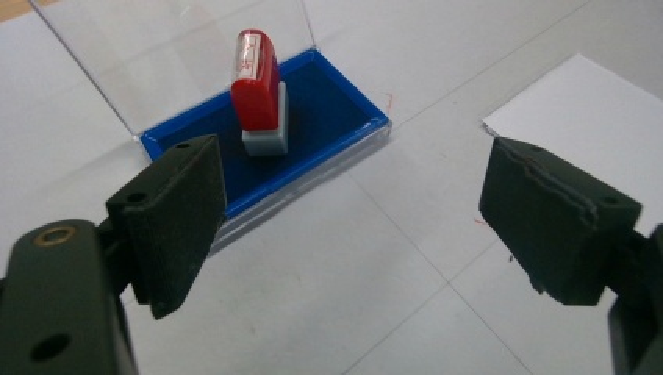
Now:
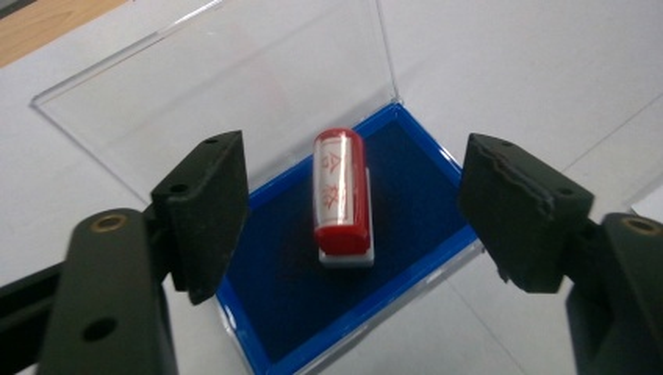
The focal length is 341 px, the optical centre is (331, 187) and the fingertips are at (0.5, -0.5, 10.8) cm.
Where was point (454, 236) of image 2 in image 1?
[350, 133]
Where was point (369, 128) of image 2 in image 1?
[290, 66]
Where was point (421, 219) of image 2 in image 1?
[327, 123]
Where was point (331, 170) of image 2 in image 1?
[244, 51]
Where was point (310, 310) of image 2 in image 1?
[233, 183]
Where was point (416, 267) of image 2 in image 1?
[320, 152]
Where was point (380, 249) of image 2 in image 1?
[293, 143]
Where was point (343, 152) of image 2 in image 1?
[255, 42]
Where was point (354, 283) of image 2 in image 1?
[270, 165]
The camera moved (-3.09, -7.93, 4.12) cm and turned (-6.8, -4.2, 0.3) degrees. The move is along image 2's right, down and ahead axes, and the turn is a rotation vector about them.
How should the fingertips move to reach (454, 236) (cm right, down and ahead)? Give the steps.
Same point in image 1: (350, 133)
Lens distortion: small
Without the rotation = (350, 133) rotated by (6.8, 4.2, -0.3) degrees = (376, 90)
Shift in y = 90 − 236 = -146 px
Pixels from centre = 90 − 187 = -97 px
Depth = (focal length × move down − pixels from centre × move ahead) / shift = (341 × (-7.93) − (-97) × 4.12) / (-146) = (-2704.13 − (-399.64)) / (-146) = -2304.49 / (-146) = 15.8 cm
Right of the camera = (x − centre x) × depth / focal length = (454 − 331) × 15.8 / 341 = 5.7 cm
Down from the camera = (y − centre y) × depth / focal length = (236 − 187) × 15.8 / 341 = 2.3 cm
Offset = (right, down, depth) − fingertips = (5.7, 2.3, 15.8) − (0.5, -0.5, 10.8) = (5.2, 2.8, 5.0) cm
Would closing now pinch that exact spot? no
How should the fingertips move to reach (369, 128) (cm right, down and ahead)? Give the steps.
Same point in image 1: (290, 66)
Lens distortion: small
Without the rotation = (290, 66) rotated by (6.8, 4.2, -0.3) degrees = (313, 19)
Shift in y = 19 − 128 = -109 px
Pixels from centre = 19 − 187 = -168 px
Depth = (focal length × move down − pixels from centre × move ahead) / shift = (341 × (-7.93) − (-168) × 4.12) / (-109) = (-2704.13 − (-692.16)) / (-109) = -2011.97 / (-109) = 18.5 cm
Right of the camera = (x − centre x) × depth / focal length = (369 − 331) × 18.5 / 341 = 2.1 cm
Down from the camera = (y − centre y) × depth / focal length = (128 − 187) × 18.5 / 341 = -3.2 cm
Offset = (right, down, depth) − fingertips = (2.1, -3.2, 18.5) − (0.5, -0.5, 10.8) = (1.6, -2.7, 7.7) cm
Would closing now pinch that exact spot? no
